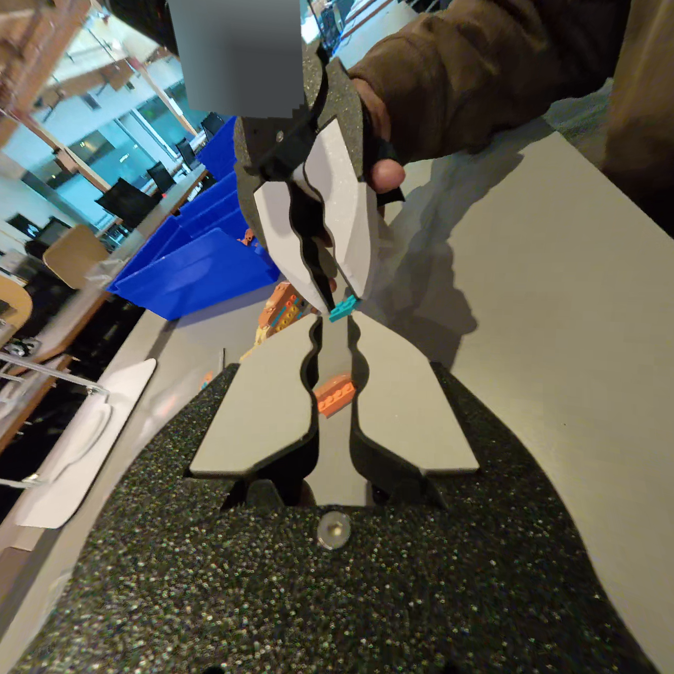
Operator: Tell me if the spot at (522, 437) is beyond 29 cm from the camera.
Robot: No.
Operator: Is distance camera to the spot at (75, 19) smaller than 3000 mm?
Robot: No.
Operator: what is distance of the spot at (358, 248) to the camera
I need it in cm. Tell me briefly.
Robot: From the viewpoint of this photo, the spot at (358, 248) is 14.1 cm away.
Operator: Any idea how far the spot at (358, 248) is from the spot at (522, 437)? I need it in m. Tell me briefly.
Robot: From the spot at (358, 248) to the spot at (522, 437) it is 0.131 m.
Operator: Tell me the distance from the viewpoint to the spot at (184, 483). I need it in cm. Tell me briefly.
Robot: The estimated depth of the spot at (184, 483) from the camera is 6.1 cm.
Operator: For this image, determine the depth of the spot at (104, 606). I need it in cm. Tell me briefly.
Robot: Measured from the camera, the spot at (104, 606) is 4.1 cm away.
